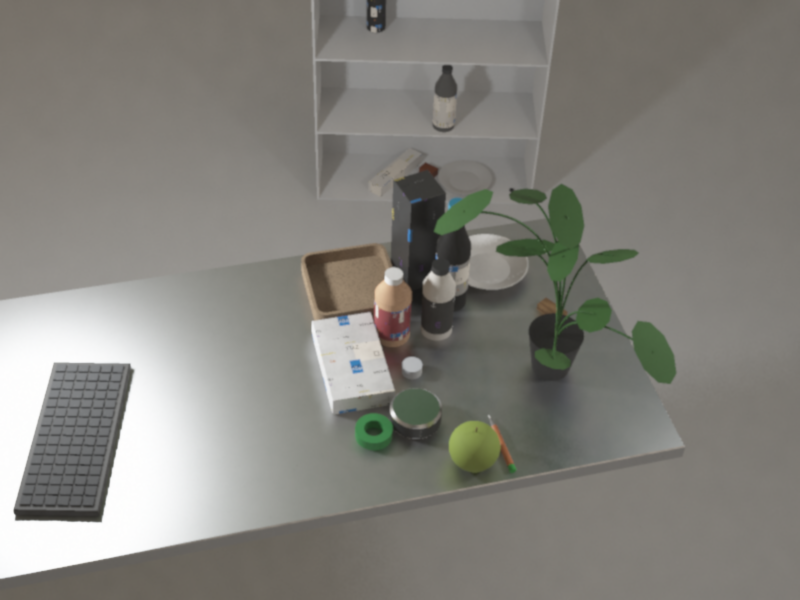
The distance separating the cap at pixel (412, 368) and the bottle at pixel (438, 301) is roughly 12 cm.
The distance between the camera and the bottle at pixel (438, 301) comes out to 201 cm.
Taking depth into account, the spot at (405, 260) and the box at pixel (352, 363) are 24 cm apart.
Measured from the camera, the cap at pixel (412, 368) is 201 cm away.
